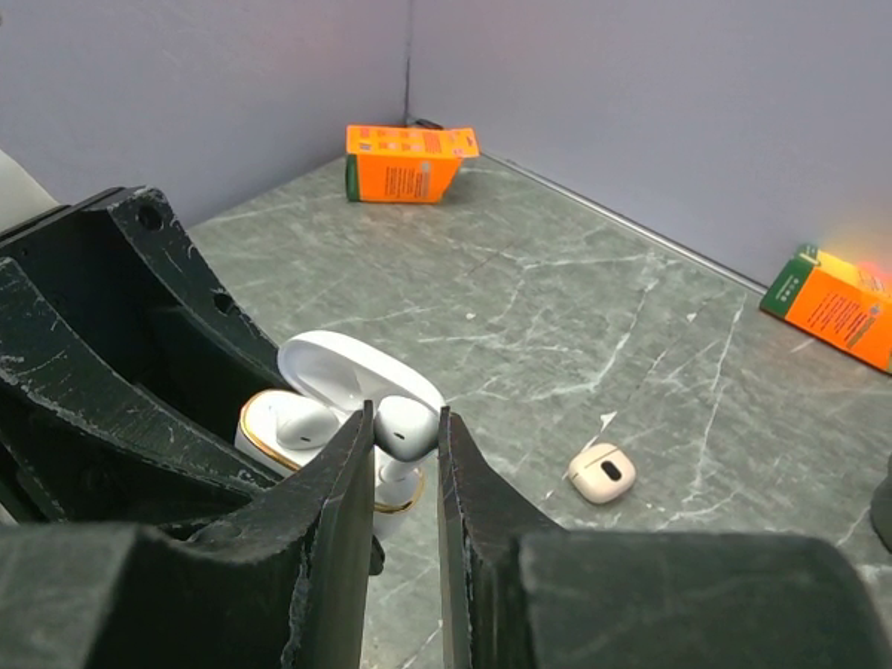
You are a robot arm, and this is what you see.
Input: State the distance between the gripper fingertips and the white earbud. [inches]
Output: 0.3
